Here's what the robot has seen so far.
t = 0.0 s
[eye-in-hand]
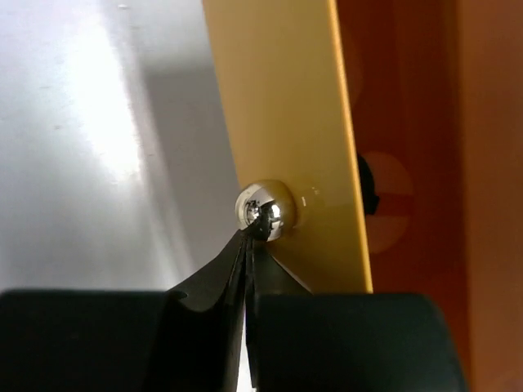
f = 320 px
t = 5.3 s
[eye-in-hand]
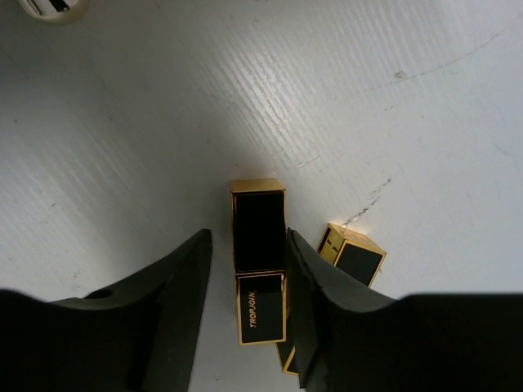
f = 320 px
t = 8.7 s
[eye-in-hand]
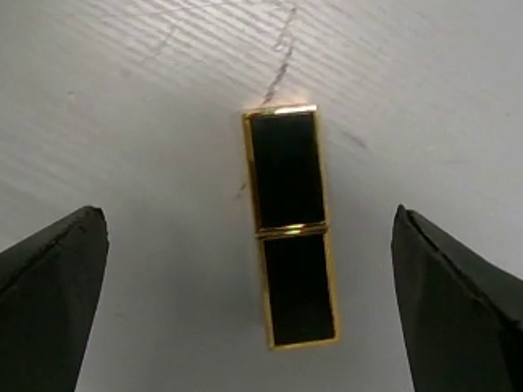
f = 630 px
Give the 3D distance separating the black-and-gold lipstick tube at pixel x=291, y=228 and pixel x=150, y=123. 5.8 cm
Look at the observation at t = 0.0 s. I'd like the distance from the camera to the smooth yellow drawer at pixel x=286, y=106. 10.0 cm
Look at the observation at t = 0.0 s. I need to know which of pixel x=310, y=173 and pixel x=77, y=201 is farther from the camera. pixel x=77, y=201
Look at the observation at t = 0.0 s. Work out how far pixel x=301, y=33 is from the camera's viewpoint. 8.5 cm
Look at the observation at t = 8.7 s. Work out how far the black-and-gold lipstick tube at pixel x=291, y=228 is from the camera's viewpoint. 19.3 cm
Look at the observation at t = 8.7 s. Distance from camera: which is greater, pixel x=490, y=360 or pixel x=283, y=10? pixel x=283, y=10
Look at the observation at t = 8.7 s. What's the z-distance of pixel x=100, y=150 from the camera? 20.6 cm
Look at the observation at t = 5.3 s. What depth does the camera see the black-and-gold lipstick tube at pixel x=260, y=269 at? 13.9 cm
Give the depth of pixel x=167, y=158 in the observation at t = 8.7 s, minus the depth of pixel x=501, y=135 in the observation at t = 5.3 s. 4.7 cm
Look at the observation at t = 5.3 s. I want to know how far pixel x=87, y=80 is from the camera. 13.1 cm
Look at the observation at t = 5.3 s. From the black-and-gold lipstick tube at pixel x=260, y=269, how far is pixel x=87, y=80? 10.7 cm
